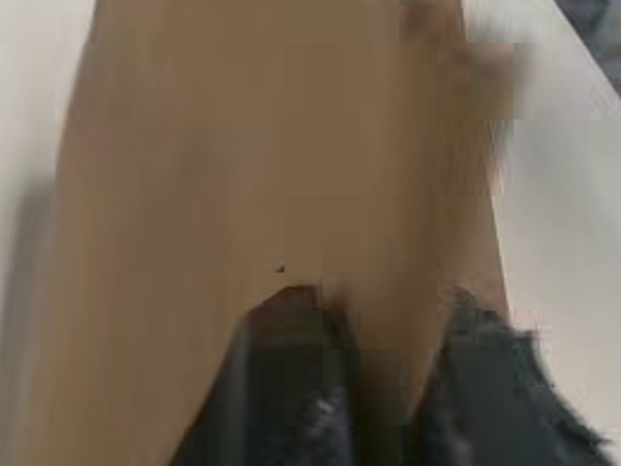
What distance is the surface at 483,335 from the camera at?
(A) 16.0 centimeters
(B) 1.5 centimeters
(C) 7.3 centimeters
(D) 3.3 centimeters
(C) 7.3 centimeters
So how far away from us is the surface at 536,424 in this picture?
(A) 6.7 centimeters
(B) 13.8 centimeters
(A) 6.7 centimeters
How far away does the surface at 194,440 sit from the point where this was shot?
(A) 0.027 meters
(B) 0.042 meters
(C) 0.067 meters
(C) 0.067 meters
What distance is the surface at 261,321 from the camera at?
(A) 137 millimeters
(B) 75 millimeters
(B) 75 millimeters
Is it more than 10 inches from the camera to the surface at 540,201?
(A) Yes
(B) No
(A) Yes
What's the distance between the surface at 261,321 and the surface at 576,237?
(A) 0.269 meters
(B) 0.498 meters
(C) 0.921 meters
(A) 0.269 meters
